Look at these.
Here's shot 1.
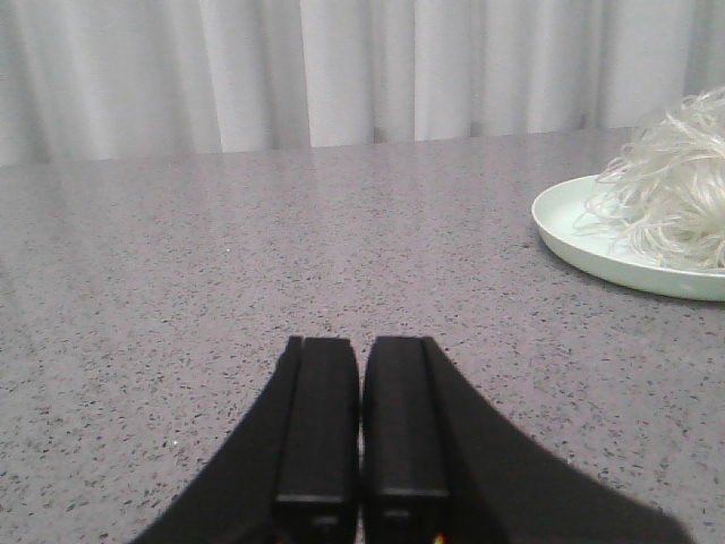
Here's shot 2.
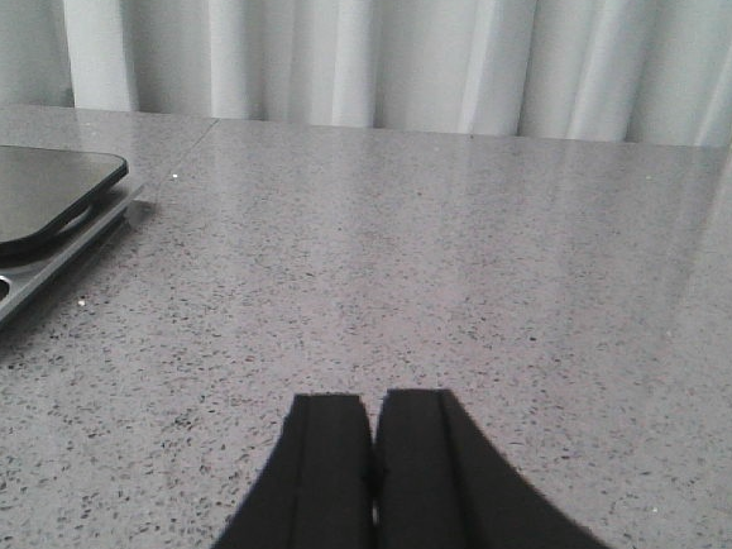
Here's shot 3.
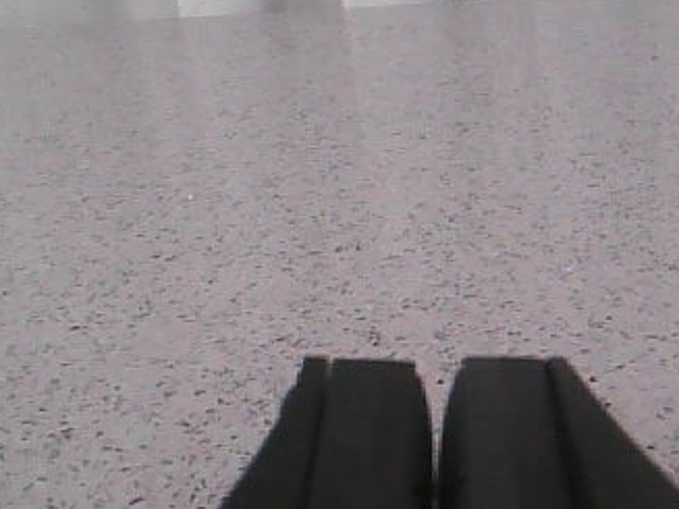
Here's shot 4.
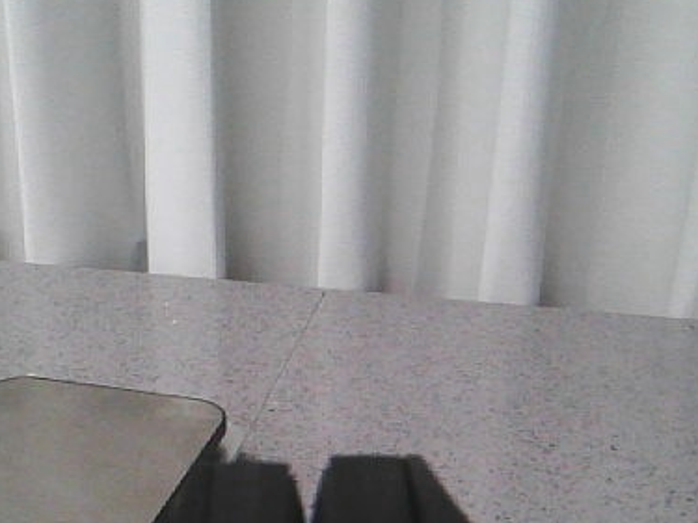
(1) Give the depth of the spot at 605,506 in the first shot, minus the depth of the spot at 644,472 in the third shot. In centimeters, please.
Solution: -2.3 cm
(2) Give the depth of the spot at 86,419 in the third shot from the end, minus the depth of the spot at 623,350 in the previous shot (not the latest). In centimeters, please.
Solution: -4.3 cm
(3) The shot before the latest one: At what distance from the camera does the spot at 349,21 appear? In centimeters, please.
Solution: 66.0 cm
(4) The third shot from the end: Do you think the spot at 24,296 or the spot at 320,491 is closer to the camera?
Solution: the spot at 320,491
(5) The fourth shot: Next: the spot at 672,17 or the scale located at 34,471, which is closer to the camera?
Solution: the scale located at 34,471
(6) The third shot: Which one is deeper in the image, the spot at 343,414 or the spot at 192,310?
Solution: the spot at 192,310
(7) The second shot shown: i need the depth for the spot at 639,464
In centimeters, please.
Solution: 23.7 cm
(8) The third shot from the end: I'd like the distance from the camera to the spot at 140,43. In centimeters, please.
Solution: 65.6 cm
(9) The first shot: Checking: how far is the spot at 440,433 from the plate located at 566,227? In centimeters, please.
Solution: 34.4 cm
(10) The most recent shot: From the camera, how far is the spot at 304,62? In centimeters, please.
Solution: 72.3 cm
